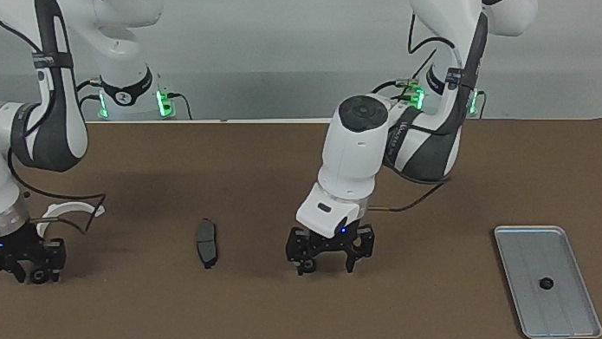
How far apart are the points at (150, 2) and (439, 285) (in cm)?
81.6
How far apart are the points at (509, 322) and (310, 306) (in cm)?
35.7
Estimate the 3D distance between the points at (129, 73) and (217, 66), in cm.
67.8
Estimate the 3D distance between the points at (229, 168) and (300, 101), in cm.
95.4
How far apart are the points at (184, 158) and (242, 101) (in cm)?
90.2
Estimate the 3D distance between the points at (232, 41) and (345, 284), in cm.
112.3
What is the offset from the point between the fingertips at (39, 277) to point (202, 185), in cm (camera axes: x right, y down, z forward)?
27.4, -18.2, 15.4
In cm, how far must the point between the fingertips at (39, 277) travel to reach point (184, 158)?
38.5
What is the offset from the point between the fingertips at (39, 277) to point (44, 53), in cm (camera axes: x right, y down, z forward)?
11.4, -34.3, -22.1
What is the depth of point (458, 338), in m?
0.936
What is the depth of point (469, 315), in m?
0.964
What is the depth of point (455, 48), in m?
0.768
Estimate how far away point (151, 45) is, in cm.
179.9
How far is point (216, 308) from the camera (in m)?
0.962
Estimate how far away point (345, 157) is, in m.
0.743
